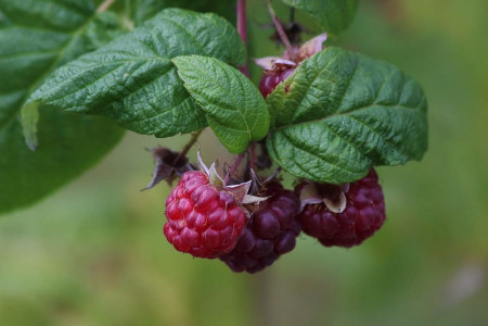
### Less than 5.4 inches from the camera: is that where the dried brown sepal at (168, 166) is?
No

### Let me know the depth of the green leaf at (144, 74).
~8.5 inches

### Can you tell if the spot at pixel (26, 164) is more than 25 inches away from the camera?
No

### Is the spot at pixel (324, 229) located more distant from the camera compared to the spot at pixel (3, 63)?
No

